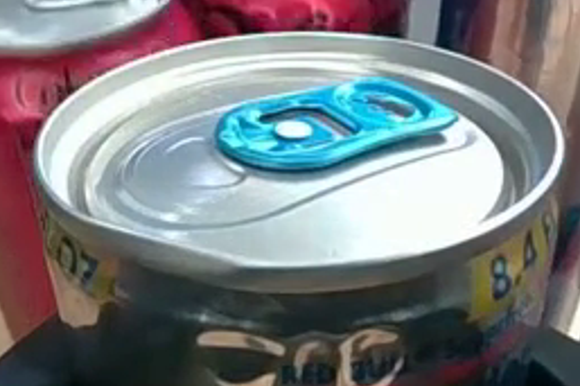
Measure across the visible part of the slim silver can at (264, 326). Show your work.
True size ~ 4.6 cm
Edge pixels: (71, 326), (533, 326)
Apparent size = 533 - 71 = 462 px
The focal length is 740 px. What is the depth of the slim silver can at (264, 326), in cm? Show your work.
Distance from the camera = focal length * true size / apparent size = 740 * 4.6 / 462 = 7.4 cm
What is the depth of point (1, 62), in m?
0.144
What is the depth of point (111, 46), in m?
0.146
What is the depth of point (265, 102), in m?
0.083
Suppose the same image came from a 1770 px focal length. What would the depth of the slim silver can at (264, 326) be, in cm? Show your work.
Distance from the camera = focal length * true size / apparent size = 1770 * 4.6 / 462 = 17.6 cm
